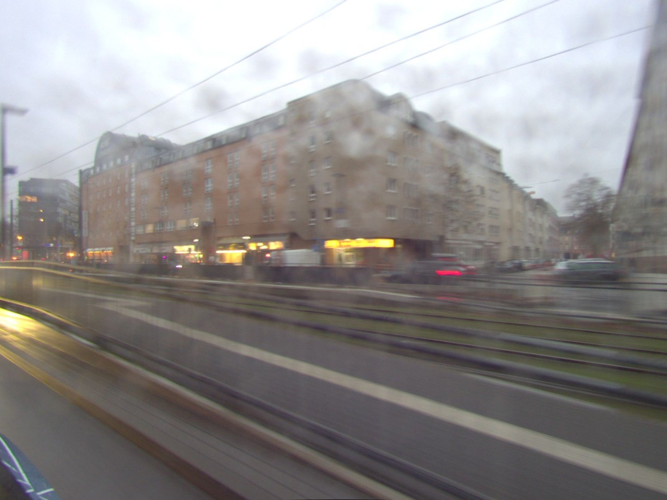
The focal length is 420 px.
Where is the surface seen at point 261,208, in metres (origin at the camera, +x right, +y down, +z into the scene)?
(-9.31, -5.21, 53.76)

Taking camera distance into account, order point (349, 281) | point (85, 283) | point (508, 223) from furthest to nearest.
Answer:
point (508, 223), point (85, 283), point (349, 281)

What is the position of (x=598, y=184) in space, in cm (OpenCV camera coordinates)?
(3194, -764, 4949)

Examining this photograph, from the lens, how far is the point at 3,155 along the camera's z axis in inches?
400

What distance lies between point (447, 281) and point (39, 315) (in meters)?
11.3

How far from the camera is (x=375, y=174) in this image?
4068 cm

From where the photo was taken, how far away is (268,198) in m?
52.8

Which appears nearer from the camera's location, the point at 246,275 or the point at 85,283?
the point at 246,275

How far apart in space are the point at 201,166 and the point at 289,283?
49843 mm

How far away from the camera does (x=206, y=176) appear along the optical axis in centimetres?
6269

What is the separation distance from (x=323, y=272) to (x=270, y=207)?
117ft

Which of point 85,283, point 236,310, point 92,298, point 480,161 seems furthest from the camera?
point 480,161

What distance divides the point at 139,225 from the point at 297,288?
71.0 m

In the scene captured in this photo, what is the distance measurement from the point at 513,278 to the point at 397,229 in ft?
107

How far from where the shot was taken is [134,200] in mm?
79757

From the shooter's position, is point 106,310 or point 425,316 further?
point 425,316

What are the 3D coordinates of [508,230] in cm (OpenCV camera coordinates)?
(2891, -320, 6808)

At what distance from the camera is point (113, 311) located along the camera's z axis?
7.78 metres

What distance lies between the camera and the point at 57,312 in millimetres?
7185

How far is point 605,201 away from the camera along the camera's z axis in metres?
49.1

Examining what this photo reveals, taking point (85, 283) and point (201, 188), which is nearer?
point (85, 283)

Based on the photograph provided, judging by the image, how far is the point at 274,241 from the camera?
51.6m

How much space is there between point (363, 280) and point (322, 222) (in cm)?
2933
